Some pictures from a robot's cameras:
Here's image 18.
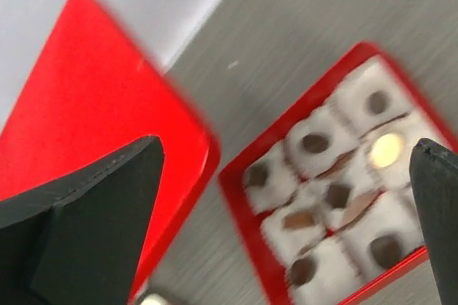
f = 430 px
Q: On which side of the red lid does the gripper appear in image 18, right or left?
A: right
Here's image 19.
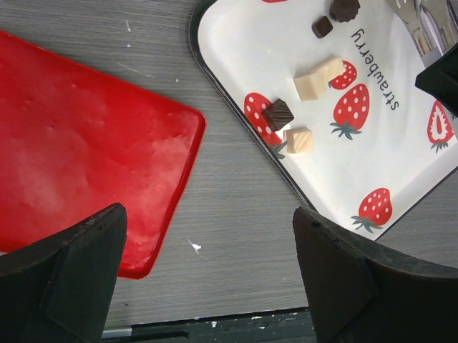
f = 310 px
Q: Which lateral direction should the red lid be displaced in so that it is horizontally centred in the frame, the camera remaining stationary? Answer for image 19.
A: right
